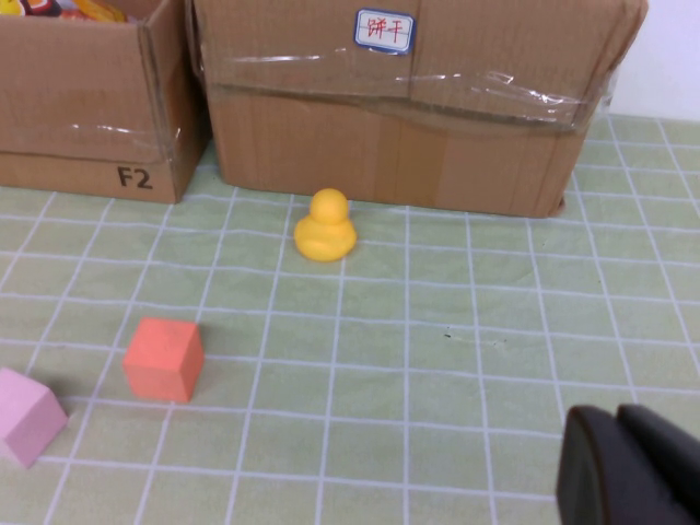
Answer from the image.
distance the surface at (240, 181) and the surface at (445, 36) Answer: 8.3 in
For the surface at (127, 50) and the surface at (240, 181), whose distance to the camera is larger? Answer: The surface at (240, 181)
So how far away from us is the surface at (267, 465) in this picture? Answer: 15.2 in
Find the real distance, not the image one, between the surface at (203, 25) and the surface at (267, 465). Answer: 11.5 in
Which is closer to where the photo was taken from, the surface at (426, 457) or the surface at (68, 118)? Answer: The surface at (426, 457)
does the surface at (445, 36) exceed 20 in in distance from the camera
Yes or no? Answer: No
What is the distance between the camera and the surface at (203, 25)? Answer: 17.8 in
